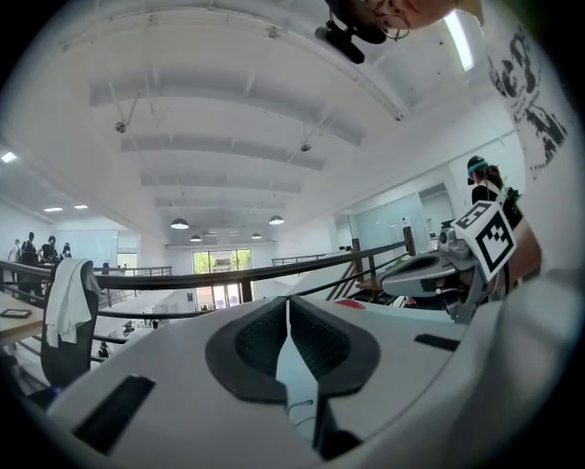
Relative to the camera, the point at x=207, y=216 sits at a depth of 5.5 meters.
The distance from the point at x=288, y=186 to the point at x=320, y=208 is 1.6 meters.
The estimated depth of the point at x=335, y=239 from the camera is 4.9 meters.
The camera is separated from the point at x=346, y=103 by 2.2 meters.
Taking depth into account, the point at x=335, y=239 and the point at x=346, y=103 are 4.0 meters apart.
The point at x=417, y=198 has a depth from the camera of 3.7 meters.
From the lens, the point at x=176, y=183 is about 3.5 meters away.
